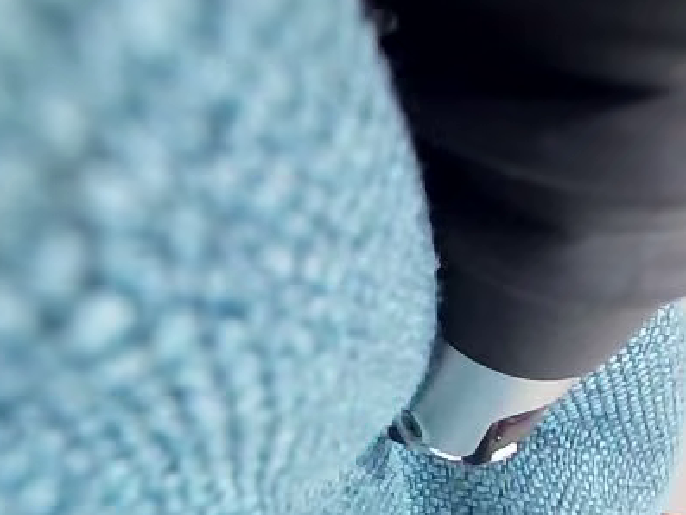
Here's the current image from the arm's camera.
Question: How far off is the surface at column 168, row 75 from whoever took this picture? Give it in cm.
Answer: about 5.6 centimeters

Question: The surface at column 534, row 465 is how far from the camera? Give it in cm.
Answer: about 9.7 centimeters

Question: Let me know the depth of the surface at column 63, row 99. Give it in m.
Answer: about 0.052 meters

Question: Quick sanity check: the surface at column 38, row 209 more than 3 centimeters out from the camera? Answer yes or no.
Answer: yes

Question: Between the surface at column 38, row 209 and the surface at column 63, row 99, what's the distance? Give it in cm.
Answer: about 1.1 centimeters

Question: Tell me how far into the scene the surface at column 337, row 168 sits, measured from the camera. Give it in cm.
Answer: about 6.8 centimeters

